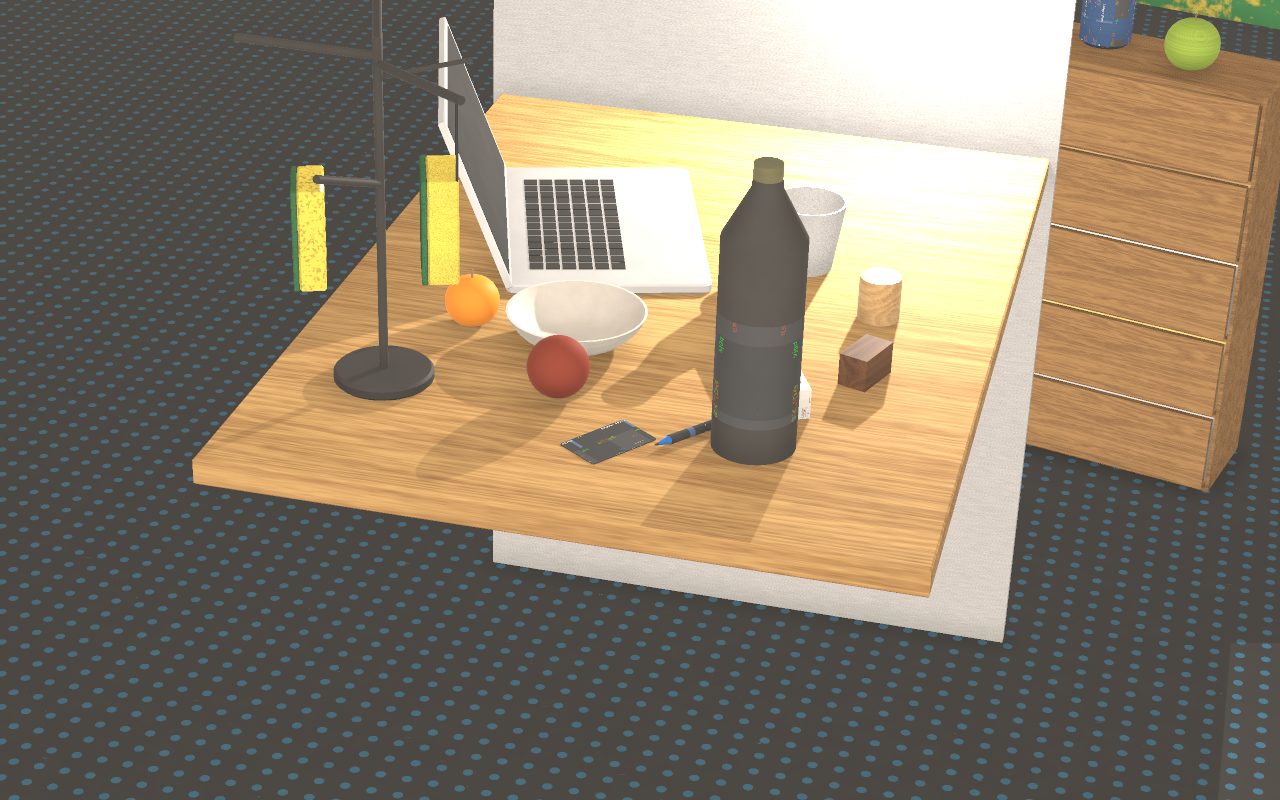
I want to know how far the laptop located at (x=572, y=209) is from the camera. Tell me briefly.
The laptop located at (x=572, y=209) sits about 308 centimetres away.

Any idea how far the laptop located at (x=572, y=209) is from the cylinder located at (x=879, y=296)? Tell me briefly.
They're about 45 centimetres apart.

Work out which of the cylinder located at (x=879, y=296) and the spot at pixel (x=1050, y=777) is closer to the camera. Tell me briefly.
Going with the cylinder located at (x=879, y=296).

How far is the bottle located at (x=760, y=323) from where the picture was taken? Tell me briefly.
The camera is 248 centimetres from the bottle located at (x=760, y=323).

I'd like the distance from the camera to the bowl located at (x=578, y=313). Tell me briefly.
It's about 283 centimetres away.

Estimate, in the real 3D scene, the distance from the bowl located at (x=578, y=313) to the bottle located at (x=760, y=323). Tell me briefly.
Approximately 40 centimetres.

Please report the distance between the lens and the spot at pixel (x=796, y=421). Tell me briefly.
Looks like 256 centimetres.

